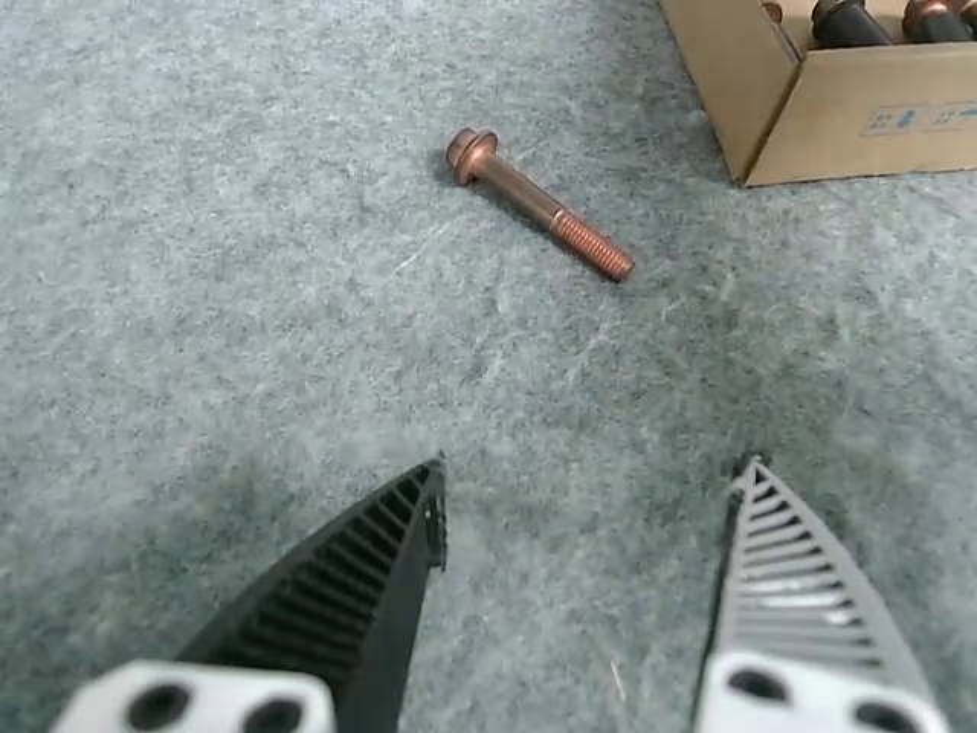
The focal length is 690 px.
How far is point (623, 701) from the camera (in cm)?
16.4
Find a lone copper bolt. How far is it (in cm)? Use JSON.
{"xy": [535, 203], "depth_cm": 23.3}
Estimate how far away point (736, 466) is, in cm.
19.4
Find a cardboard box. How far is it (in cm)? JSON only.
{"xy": [809, 107], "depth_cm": 21.7}
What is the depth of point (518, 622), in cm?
17.3
